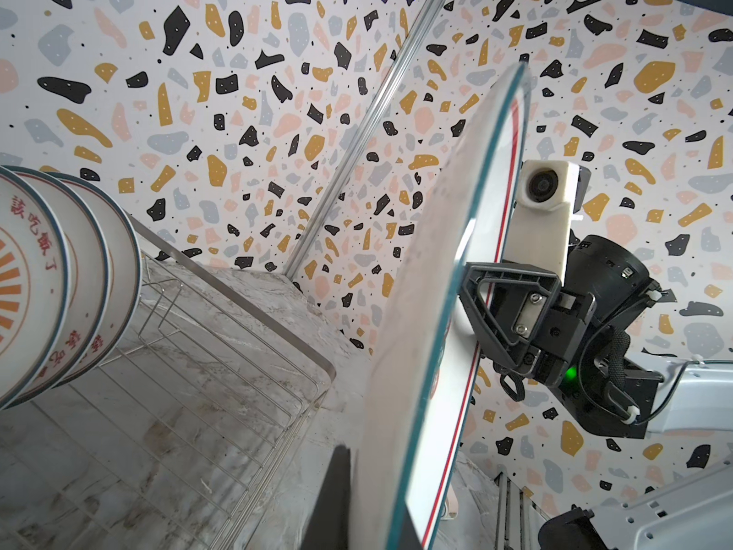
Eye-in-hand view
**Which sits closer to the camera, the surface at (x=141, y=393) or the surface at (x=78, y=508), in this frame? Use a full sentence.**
Between the surface at (x=141, y=393) and the surface at (x=78, y=508), the one that comes first in depth is the surface at (x=78, y=508).

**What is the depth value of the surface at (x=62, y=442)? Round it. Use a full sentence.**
Along the camera's viewing axis, the surface at (x=62, y=442) is 25 cm out.

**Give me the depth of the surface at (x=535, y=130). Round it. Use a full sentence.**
The distance between the lens and the surface at (x=535, y=130) is 74 cm.

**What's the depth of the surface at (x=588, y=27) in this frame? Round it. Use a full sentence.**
The surface at (x=588, y=27) appears at a camera distance of 71 cm.

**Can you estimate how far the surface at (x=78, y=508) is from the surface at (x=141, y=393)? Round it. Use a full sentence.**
As the crow flies, the surface at (x=141, y=393) to the surface at (x=78, y=508) is 12 cm.

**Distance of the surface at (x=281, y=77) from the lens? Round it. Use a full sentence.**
The surface at (x=281, y=77) is at a depth of 61 cm.

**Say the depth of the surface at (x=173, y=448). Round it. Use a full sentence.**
The surface at (x=173, y=448) is at a depth of 31 cm.

